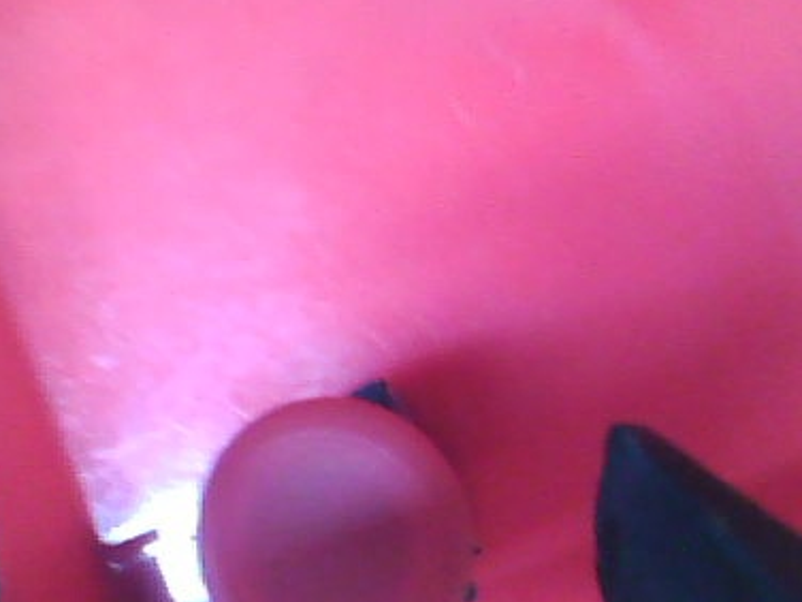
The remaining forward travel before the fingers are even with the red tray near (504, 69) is 12.1 centimeters.
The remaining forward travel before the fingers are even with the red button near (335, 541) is 1.8 centimeters.
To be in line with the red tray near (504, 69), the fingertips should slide 4.2 centimeters to the right.
